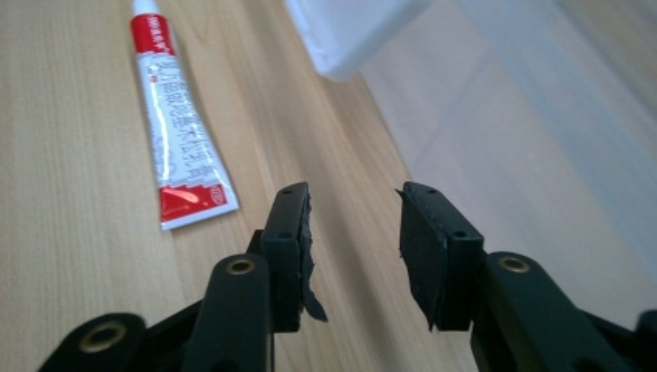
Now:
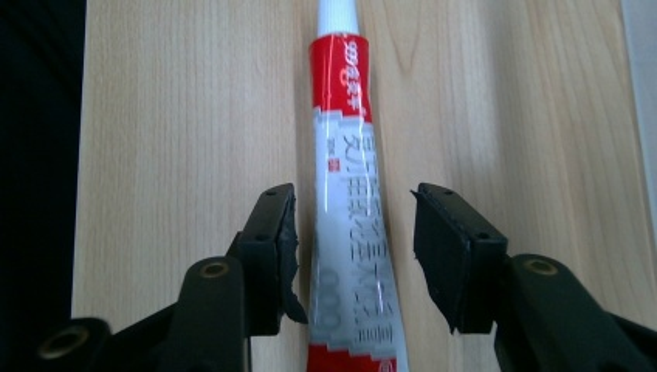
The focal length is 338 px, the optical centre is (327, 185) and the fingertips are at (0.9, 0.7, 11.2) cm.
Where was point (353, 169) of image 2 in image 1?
[165, 78]
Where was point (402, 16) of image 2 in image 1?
[195, 13]
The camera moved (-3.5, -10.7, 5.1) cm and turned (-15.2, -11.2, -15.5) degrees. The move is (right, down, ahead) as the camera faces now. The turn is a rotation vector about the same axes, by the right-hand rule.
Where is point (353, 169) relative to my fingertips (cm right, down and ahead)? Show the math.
In image 1: (165, 78)
Lens distortion: small
With the camera's turn undone = (165, 78) rotated by (15.2, 11.2, 15.5) degrees = (271, -56)
Parallax in y = -56 - 169 = -225 px
Pixels from centre = -56 - 185 = -241 px
Depth = (focal length × move down - pixels from centre × move ahead) / parallax = (338 × (-10.7) - (-241) × 5.1) / (-225) = (-3616.6 - (-1229.1)) / (-225) = -2387.5 / (-225) = 10.6 cm
Right of the camera = (x - centre x) × depth / focal length = (353 - 327) × 10.6 / 338 = 0.8 cm
Down from the camera = (y - centre y) × depth / focal length = (169 - 185) × 10.6 / 338 = -0.5 cm
Offset = (right, down, depth) - fingertips = (0.8, -0.5, 10.6) - (0.9, 0.7, 11.2) = (-0.1, -1.2, -0.6) cm
Would the fingertips close on that exact spot? maybe
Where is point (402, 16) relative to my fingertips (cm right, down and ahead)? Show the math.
In image 1: (195, 13)
Lens distortion: small
With the camera's turn undone = (195, 13) rotated by (15.2, 11.2, 15.5) degrees = (318, -135)
Parallax in y = -135 - 16 = -151 px
Pixels from centre = -135 - 185 = -320 px
Depth = (focal length × move down - pixels from centre × move ahead) / parallax = (338 × (-10.7) - (-320) × 5.1) / (-151) = (-3616.6 - (-1632)) / (-151) = -1984.6 / (-151) = 13.1 cm
Right of the camera = (x - centre x) × depth / focal length = (402 - 327) × 13.1 / 338 = 2.9 cm
Down from the camera = (y - centre y) × depth / focal length = (16 - 185) × 13.1 / 338 = -6.6 cm
Offset = (right, down, depth) - fingertips = (2.9, -6.6, 13.1) - (0.9, 0.7, 11.2) = (2.0, -7.3, 1.9) cm
Would the fingertips close on that exact spot? no
